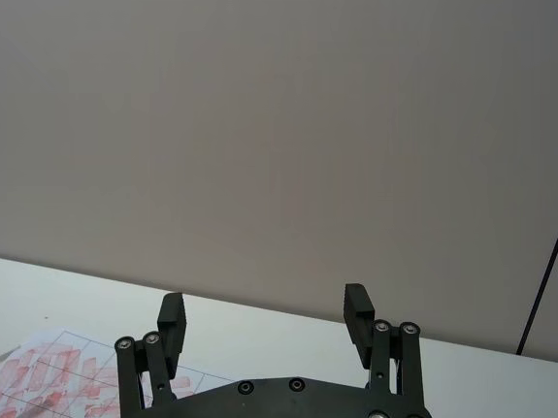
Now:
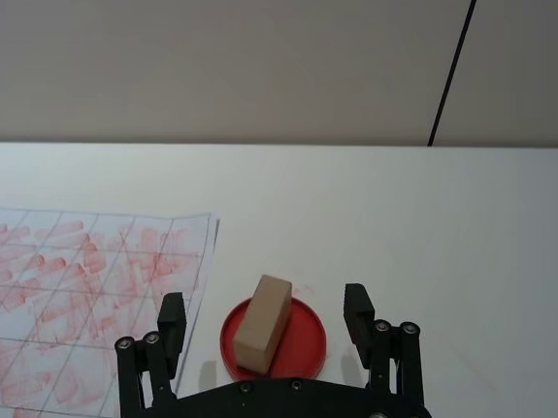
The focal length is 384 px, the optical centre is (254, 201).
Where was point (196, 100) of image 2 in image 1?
[299, 278]
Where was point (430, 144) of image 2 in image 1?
[519, 352]
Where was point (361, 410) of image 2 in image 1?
on the gripper
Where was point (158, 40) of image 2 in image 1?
[278, 229]
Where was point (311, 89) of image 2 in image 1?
[403, 286]
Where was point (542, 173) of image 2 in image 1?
out of view
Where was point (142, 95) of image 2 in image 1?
[253, 266]
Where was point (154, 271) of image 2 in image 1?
out of view
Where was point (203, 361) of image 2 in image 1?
out of view
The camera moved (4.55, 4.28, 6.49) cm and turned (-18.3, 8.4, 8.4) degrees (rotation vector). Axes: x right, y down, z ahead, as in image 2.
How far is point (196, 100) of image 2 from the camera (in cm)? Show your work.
In image 1: (299, 278)
Lens distortion: small
With the camera's turn undone = (299, 278) rotated by (18.3, -8.4, -8.4) degrees = (244, 151)
Shift in y = 151 − 100 = 51 px
Pixels from centre = 151 − 201 = -50 px
Depth = (focal length × move down − pixels from centre × move ahead) ÷ shift = (384 × 4.28 − (-50) × 6.49) ÷ 51 = (1643.52 − (-324.5)) ÷ 51 = 1968.02 ÷ 51 = 38.6 cm
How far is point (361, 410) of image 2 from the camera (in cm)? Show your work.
In image 1: it moves with the camera, so can't triangulate
Depth ≈ 10.1 cm
